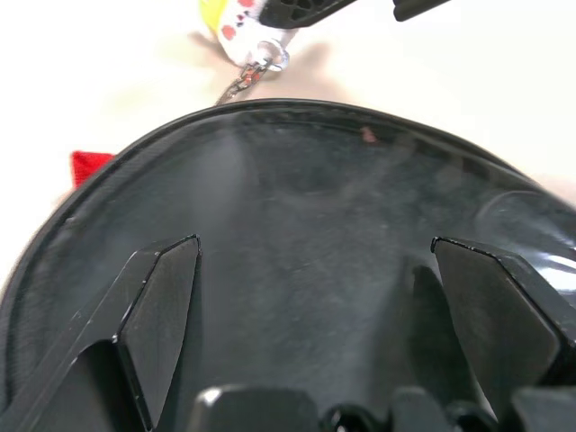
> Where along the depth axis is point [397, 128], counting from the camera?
Approximately 0.149 meters.
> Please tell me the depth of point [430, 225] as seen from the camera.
Somewhere near 0.124 meters.
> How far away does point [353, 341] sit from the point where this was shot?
0.097 meters or so.
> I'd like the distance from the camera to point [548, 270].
The depth is 0.115 meters.
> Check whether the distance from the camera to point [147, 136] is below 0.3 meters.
Yep
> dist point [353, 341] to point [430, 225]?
I'd say 0.052 meters.
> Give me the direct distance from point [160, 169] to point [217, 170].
Roughly 0.020 meters in a straight line.
